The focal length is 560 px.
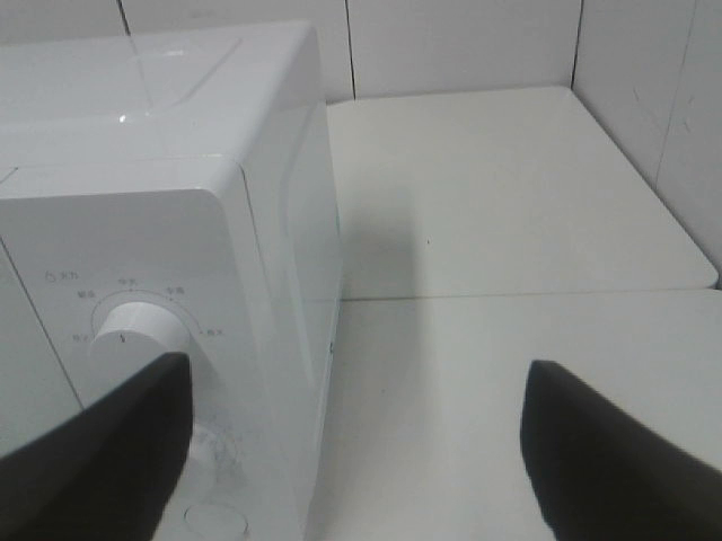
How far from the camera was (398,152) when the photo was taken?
769mm

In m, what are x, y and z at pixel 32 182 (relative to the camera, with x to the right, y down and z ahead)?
(-0.127, -0.027, 0.220)

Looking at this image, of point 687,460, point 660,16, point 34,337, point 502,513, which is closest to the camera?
point 687,460

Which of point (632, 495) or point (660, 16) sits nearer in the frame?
point (632, 495)

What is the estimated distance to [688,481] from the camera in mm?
73

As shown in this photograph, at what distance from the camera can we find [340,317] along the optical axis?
51.1 cm

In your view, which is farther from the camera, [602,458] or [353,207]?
[353,207]

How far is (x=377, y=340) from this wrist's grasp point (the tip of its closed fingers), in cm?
36.7

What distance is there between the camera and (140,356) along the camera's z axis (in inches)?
9.23

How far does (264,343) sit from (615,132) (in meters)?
0.636

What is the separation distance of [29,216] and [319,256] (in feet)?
0.647

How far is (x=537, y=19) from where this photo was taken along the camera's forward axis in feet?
2.654

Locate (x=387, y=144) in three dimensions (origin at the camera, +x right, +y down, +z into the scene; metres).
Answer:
(0.036, -0.149, 0.793)

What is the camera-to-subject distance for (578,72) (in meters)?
0.851

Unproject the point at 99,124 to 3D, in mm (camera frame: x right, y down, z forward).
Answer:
(-122, -59, 266)

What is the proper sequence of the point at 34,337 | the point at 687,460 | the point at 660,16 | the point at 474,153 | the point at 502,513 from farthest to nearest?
the point at 474,153
the point at 660,16
the point at 502,513
the point at 34,337
the point at 687,460

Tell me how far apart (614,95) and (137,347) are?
0.692 metres

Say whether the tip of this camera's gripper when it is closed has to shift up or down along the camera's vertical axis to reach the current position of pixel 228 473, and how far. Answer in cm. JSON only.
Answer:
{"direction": "down", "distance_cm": 8.5}

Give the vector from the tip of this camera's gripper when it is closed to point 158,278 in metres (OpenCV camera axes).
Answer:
(-0.083, -0.020, 0.110)

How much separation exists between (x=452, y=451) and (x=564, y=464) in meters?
0.299

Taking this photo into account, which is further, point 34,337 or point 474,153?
point 474,153

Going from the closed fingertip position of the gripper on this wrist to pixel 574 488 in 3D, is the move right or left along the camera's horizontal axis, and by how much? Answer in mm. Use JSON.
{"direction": "right", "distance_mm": 38}

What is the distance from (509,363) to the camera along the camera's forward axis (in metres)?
0.447

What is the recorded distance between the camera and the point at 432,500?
0.361 m

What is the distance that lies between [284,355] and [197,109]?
0.129 meters

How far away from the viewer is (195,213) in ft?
0.697

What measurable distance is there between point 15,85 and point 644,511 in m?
0.377
